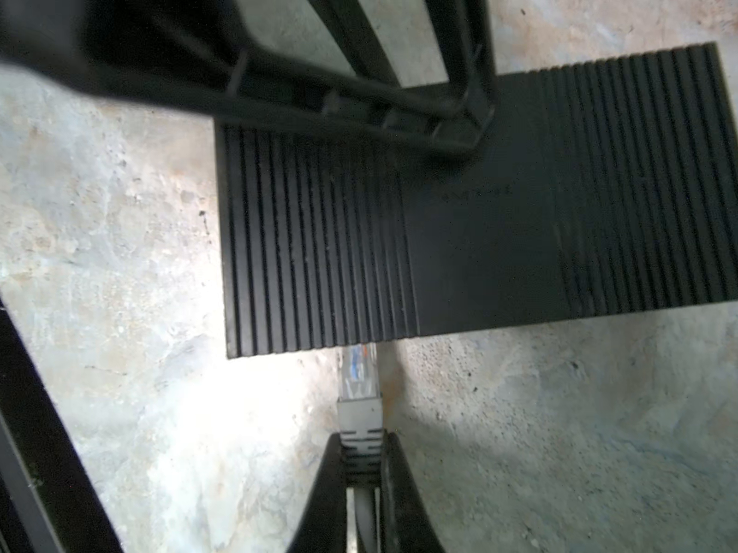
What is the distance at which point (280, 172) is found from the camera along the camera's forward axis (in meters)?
0.09

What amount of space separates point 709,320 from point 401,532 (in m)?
0.12

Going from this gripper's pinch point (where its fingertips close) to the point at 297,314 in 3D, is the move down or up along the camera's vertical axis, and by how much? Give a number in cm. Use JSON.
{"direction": "up", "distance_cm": 3.9}

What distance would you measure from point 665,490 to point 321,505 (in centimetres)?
11.4

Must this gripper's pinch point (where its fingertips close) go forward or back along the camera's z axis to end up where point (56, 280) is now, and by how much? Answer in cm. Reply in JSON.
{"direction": "forward", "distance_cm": 1.8}

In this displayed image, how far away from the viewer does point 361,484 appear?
86mm

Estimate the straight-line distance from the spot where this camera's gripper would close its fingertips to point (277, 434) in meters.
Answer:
0.03

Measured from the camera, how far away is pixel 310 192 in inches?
3.44

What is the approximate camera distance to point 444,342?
108 mm

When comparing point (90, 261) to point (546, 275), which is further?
point (90, 261)

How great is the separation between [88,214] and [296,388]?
100 mm

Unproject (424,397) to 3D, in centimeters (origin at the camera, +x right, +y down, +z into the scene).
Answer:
(1.9, 3.8, 10.7)

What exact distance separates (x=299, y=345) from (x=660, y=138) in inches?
4.50

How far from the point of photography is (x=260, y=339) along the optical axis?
0.08 metres

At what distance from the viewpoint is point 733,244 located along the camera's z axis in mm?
84

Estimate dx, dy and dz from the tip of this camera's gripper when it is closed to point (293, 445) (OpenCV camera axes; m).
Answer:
(-0.023, 0.005, 0.011)

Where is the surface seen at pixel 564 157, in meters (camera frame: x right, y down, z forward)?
(0.055, -0.032, 0.089)

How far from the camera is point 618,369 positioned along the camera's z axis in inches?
4.19

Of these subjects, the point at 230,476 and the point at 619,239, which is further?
the point at 230,476

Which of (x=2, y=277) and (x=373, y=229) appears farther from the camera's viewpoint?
(x=2, y=277)

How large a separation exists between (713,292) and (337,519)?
10.7cm

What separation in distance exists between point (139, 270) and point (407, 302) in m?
0.10

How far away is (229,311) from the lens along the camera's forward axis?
8.4cm

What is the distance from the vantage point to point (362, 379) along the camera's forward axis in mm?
88

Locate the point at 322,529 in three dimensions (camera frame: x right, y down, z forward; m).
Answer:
(-0.009, 0.046, 0.061)
